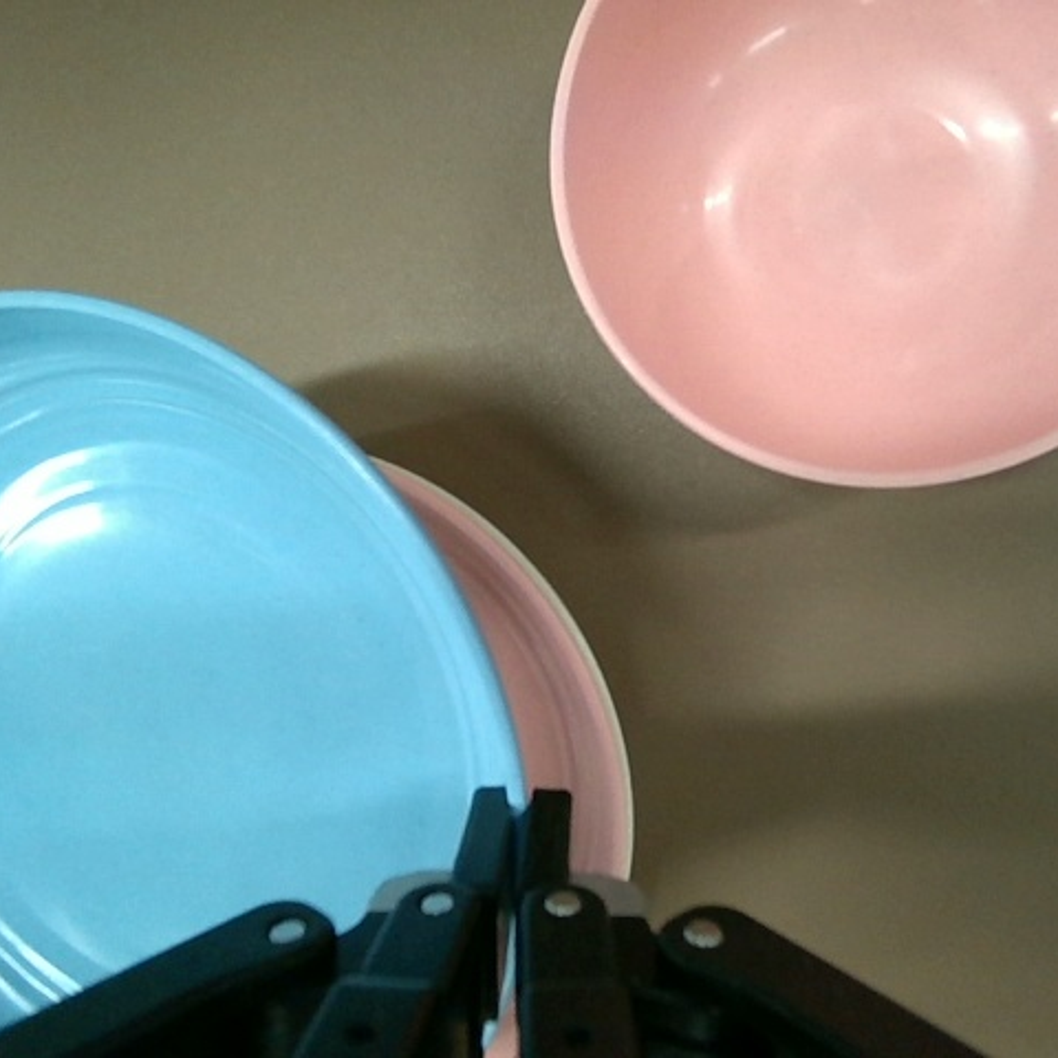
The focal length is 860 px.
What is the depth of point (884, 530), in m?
0.221
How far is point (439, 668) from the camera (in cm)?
17.7
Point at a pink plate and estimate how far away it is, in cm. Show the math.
Pixel: (567, 682)
Edges: (455, 497), (630, 865)
Size in the image = √((630 − 455)² + (865 − 497)²) = 407 px
True size ≈ 10.9 cm
Distance from the camera = focal length × true size ÷ size in the image = 860 × 10.9 ÷ 407 = 23.0 cm
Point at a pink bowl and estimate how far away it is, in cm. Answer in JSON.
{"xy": [907, 219], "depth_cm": 20.5}
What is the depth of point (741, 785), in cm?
23.6
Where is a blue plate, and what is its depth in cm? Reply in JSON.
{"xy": [137, 664], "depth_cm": 19.3}
